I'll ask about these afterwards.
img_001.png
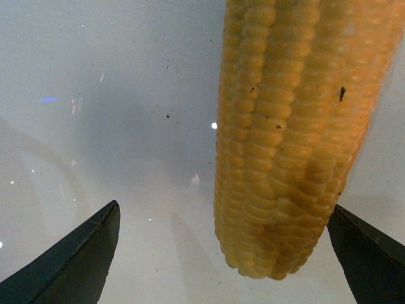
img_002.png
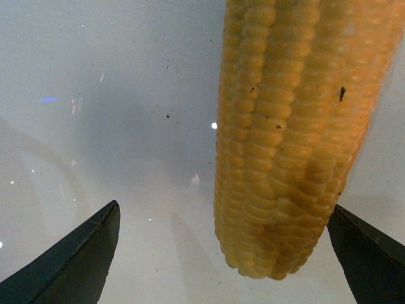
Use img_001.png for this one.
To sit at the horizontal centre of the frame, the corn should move left.
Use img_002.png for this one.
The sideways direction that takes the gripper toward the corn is right.
